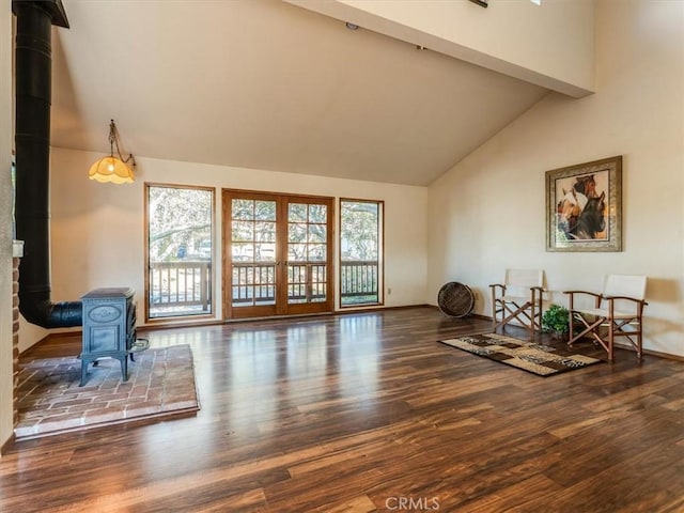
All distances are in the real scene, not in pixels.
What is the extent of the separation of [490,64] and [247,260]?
4.37 meters

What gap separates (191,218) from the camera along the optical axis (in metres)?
6.10

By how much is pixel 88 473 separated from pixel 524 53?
5.08 metres

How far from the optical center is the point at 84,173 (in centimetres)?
475

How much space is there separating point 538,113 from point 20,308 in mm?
6450

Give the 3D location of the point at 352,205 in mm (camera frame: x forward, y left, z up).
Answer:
(6672, -198, 992)

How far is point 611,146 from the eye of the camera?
13.9 ft

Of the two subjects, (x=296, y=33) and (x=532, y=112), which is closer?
(x=296, y=33)

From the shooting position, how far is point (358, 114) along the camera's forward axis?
15.8 feet

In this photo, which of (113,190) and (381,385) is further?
(113,190)

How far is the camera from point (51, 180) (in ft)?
15.0

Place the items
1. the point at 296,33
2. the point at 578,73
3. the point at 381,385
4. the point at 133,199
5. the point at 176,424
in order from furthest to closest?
the point at 133,199
the point at 578,73
the point at 296,33
the point at 381,385
the point at 176,424

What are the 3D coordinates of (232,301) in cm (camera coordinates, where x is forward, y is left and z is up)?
(564, 181, -75)

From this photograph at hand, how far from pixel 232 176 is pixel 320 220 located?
5.55 feet

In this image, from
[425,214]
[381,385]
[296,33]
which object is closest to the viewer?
[381,385]

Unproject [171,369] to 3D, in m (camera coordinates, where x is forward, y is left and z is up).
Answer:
(3.26, 1.63, -1.08)

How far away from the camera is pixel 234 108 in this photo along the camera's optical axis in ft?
14.3

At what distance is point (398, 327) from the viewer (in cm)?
521

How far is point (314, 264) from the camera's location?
247 inches

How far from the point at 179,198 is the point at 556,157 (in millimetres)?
6044

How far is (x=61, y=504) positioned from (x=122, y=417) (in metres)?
0.82

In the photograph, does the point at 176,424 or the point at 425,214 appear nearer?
the point at 176,424

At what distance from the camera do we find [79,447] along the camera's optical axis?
80.0 inches
